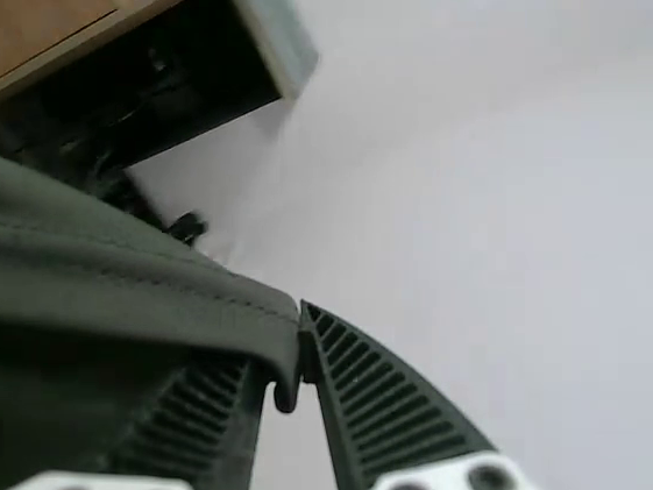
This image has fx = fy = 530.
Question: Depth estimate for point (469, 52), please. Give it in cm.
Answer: 86.6 centimetres

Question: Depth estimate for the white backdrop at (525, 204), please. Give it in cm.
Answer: 74.0 centimetres

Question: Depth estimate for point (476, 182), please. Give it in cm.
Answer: 79.6 centimetres

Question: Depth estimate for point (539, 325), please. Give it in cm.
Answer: 65.4 centimetres

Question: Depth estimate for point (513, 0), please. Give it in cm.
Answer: 85.3 centimetres

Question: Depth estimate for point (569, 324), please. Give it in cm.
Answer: 63.6 centimetres

